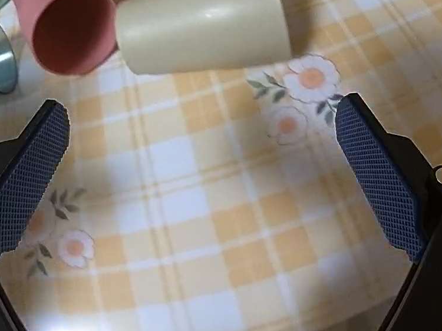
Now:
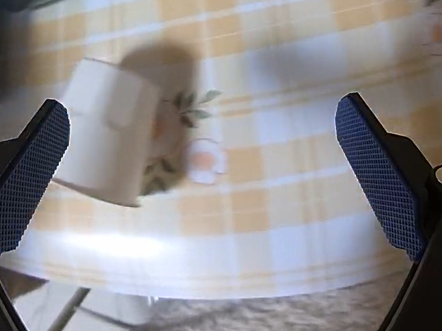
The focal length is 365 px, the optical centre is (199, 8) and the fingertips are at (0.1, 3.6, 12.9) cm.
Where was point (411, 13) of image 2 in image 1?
[260, 110]
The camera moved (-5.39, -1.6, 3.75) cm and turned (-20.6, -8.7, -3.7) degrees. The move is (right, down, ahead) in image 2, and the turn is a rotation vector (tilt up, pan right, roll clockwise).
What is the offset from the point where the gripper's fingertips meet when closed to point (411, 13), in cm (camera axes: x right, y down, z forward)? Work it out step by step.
Same point in image 1: (260, 110)
Lens distortion: too large to triangulate
Estimated depth ≈ 18.9 cm
Right of the camera ≈ 12.5 cm
Down from the camera ≈ 0.3 cm
From the fingertips = (right, down, depth) − fingertips = (12.5, 0.3, 18.9) − (0.1, 3.6, 12.9) = (12.4, -3.3, 6.0) cm
If I closed now, would that point be between the fingertips? no
